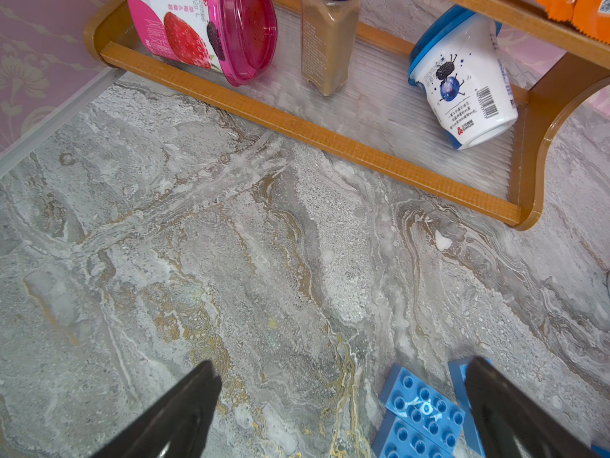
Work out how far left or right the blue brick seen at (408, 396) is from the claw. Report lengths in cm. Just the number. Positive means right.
5.3
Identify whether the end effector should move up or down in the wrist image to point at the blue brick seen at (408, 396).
down
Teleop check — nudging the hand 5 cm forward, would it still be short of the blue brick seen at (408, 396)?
yes
